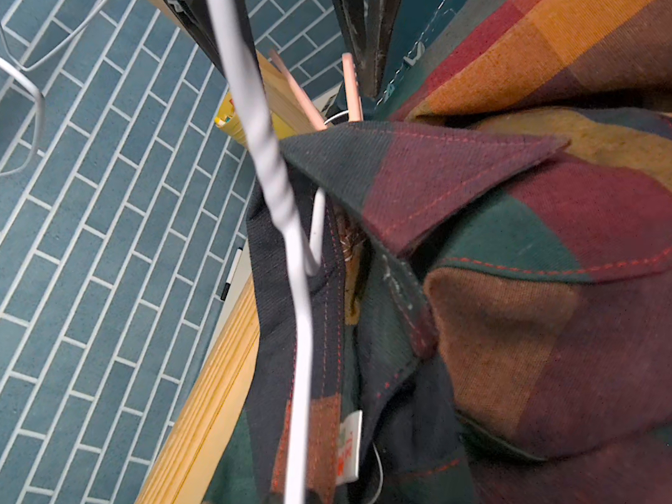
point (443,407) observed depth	10.2 cm
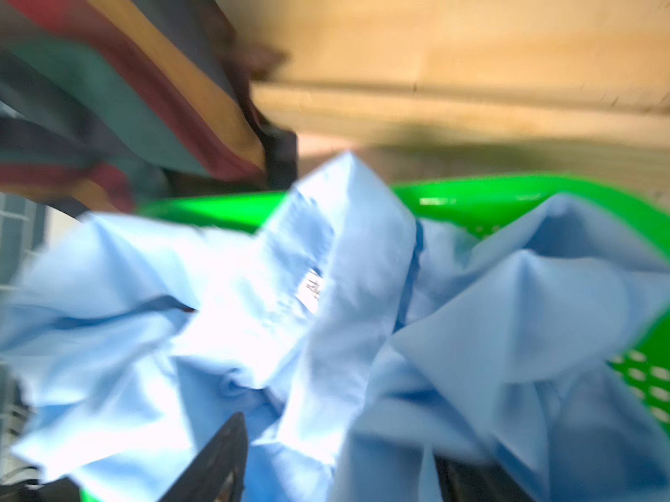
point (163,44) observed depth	21.1 cm
